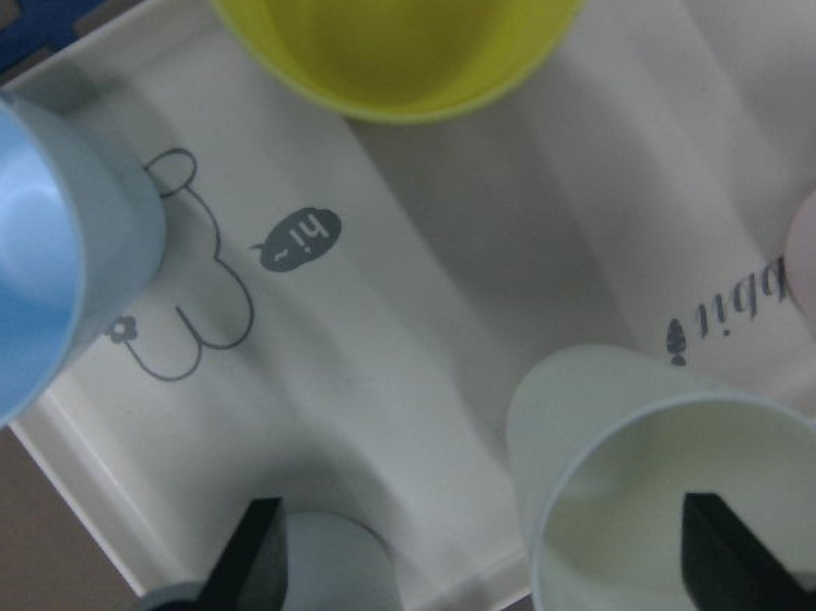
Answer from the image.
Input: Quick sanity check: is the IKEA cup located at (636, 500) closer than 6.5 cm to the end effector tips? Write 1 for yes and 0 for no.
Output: 0
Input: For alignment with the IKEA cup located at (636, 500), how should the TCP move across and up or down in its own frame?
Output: right by 5.7 cm, then down by 2.4 cm
